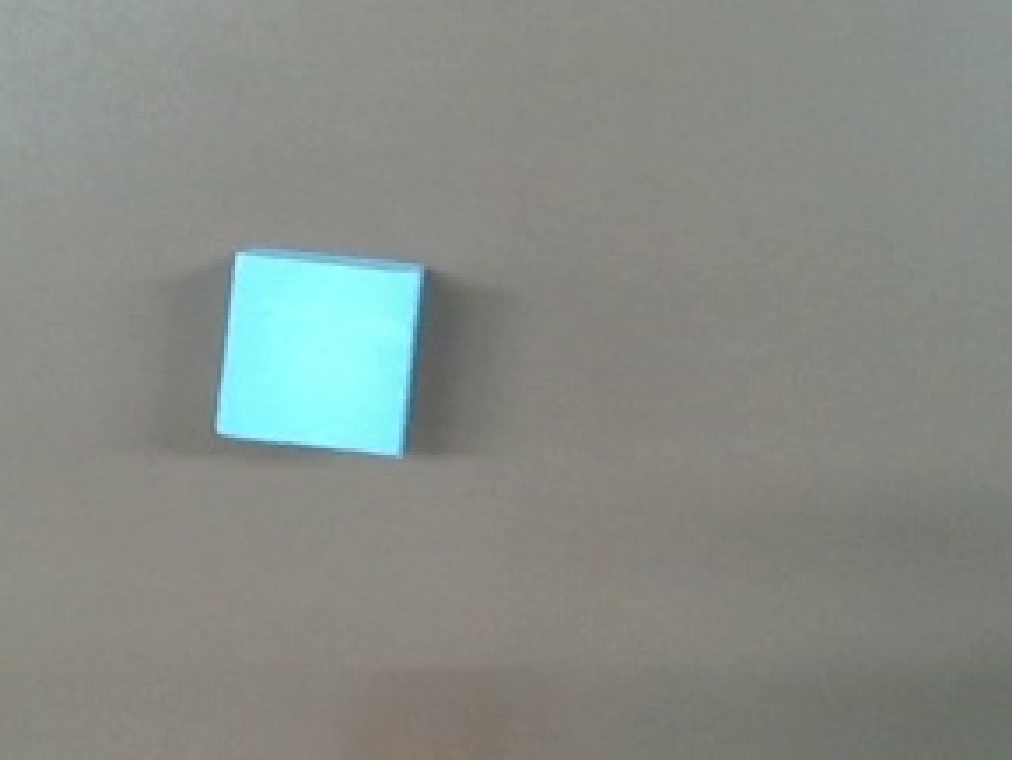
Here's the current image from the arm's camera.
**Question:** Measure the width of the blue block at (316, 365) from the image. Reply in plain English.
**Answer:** Just about 2.4 inches.

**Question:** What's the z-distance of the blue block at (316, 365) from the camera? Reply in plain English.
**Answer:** The blue block at (316, 365) sits about 17.2 inches away.

